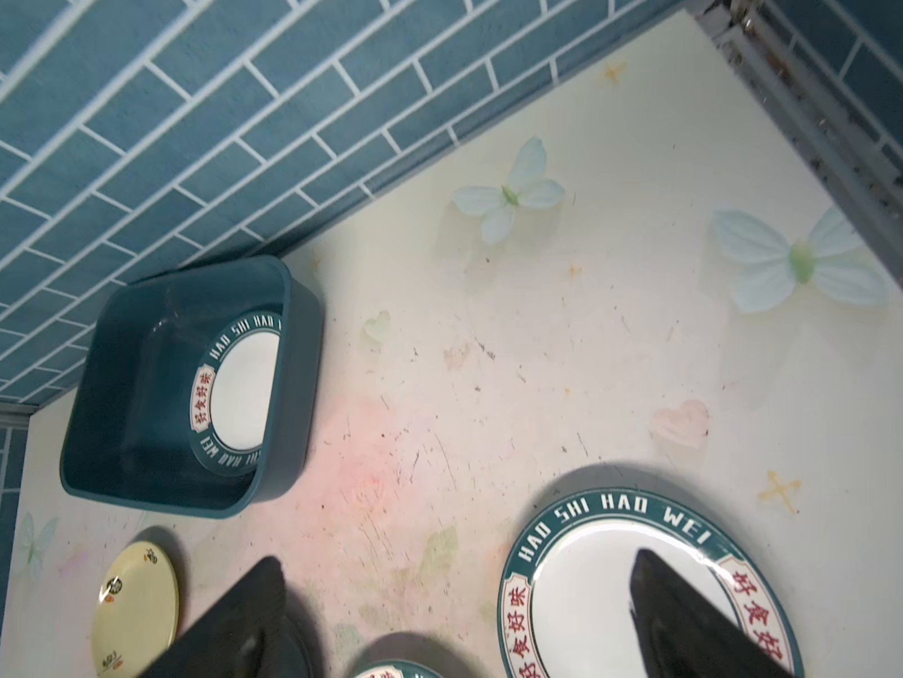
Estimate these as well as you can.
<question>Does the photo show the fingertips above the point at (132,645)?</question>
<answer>yes</answer>
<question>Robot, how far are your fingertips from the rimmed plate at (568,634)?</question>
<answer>25.5 cm</answer>
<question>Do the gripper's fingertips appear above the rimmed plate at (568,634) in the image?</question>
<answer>yes</answer>
